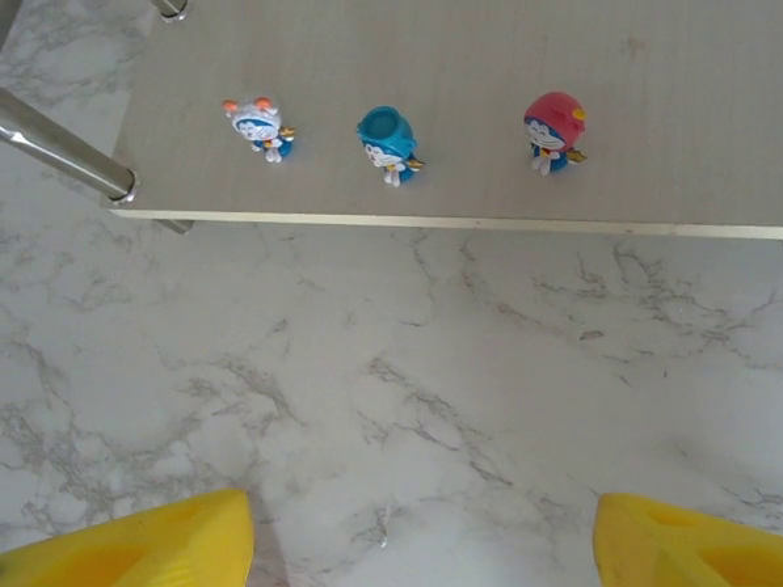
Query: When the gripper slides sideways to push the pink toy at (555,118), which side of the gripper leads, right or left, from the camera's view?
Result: Right
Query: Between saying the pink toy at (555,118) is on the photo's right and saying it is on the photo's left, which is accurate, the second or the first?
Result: The first
